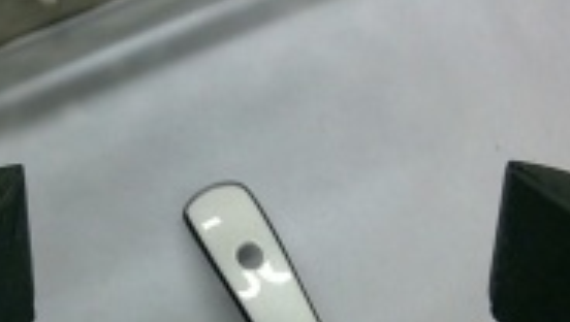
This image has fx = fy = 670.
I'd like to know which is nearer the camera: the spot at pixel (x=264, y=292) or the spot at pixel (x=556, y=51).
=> the spot at pixel (x=264, y=292)
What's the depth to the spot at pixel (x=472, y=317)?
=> 0.173m
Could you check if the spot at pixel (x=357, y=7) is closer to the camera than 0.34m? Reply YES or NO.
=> YES
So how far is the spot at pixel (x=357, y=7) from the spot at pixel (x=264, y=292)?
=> 0.082m
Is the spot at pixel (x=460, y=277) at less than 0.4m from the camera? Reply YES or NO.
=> YES
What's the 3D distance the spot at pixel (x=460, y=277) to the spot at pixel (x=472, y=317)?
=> 0.010m
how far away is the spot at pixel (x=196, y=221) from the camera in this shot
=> 0.161m
